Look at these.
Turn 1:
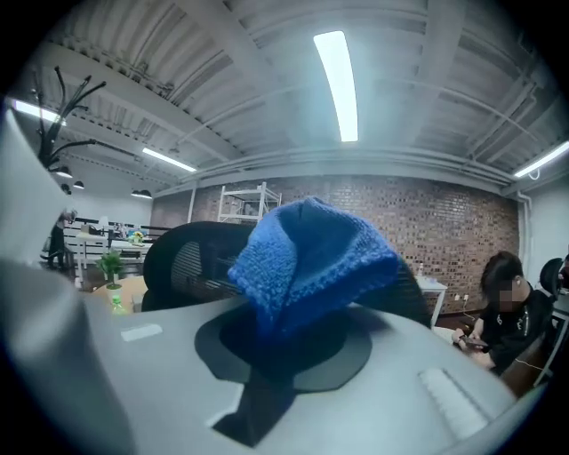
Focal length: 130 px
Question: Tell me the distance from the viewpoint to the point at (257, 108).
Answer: 1.62 meters

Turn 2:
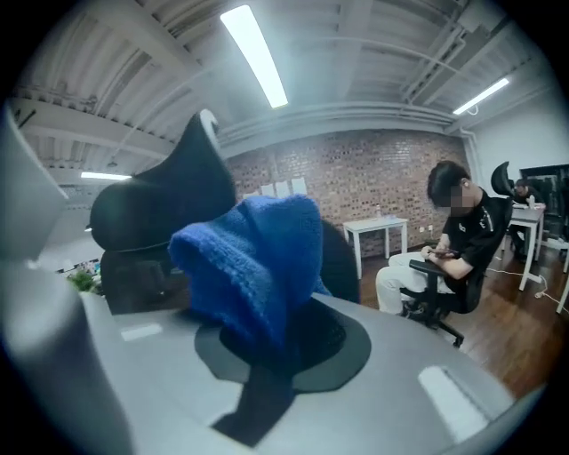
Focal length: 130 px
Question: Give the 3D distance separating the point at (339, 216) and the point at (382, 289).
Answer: 1.61 meters

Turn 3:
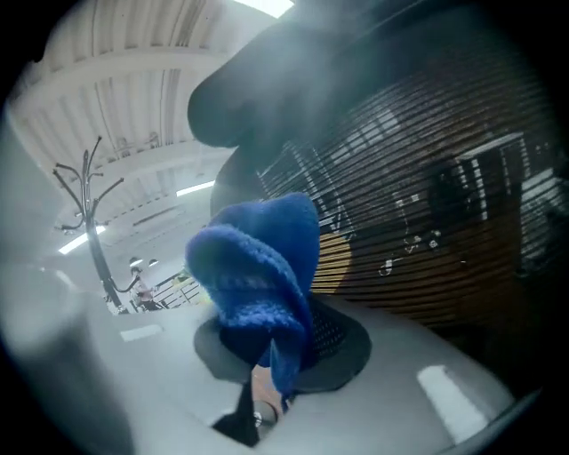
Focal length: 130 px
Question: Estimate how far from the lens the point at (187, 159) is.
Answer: 1.93 meters

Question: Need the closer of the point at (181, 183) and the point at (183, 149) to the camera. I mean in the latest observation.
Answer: The point at (183, 149)

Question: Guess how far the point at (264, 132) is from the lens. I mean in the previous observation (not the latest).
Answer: 2.17 meters

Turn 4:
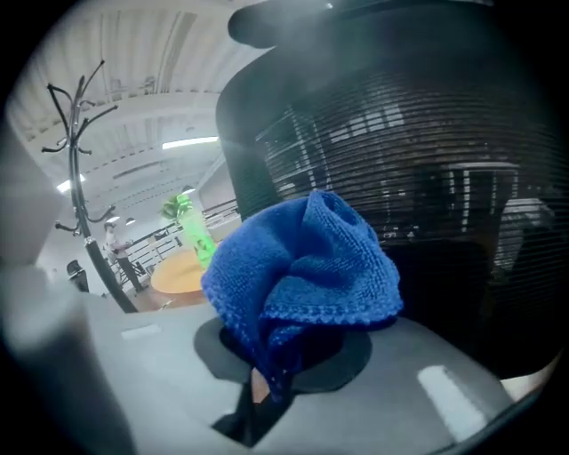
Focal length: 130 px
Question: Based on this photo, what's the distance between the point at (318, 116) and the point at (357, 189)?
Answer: 1.45 meters

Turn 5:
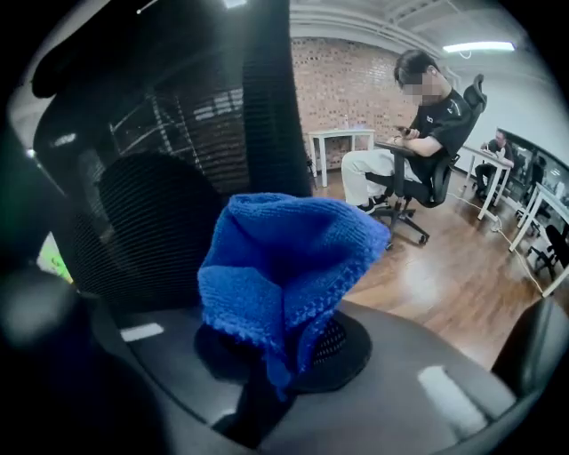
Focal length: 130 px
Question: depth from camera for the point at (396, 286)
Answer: 0.66 meters

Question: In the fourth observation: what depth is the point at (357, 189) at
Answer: 2.05 meters

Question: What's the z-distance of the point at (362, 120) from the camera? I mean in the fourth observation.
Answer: 1.54 meters

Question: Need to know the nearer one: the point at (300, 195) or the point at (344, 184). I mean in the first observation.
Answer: The point at (344, 184)

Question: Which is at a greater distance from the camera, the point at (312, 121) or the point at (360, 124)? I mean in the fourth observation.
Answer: The point at (312, 121)

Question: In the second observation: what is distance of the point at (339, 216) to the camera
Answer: 2.18 meters

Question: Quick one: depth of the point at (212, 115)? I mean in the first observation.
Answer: 1.71 meters

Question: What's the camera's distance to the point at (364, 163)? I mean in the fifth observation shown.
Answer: 0.70 meters

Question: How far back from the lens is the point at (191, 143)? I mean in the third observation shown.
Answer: 1.95 meters

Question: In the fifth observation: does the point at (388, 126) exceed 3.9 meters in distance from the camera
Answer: No

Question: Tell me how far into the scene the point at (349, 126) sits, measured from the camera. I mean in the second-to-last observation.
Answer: 1.70 meters

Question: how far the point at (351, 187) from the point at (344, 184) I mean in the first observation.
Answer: 0.13 meters

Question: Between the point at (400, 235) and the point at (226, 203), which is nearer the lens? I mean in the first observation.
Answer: The point at (400, 235)

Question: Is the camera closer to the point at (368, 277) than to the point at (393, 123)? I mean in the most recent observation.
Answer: Yes

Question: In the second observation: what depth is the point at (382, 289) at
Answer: 0.70 meters

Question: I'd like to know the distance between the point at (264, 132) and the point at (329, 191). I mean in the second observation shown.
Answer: 1.60 meters

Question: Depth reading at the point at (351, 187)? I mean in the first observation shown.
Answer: 2.12 meters

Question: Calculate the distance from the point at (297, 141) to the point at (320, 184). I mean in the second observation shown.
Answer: 0.87 meters

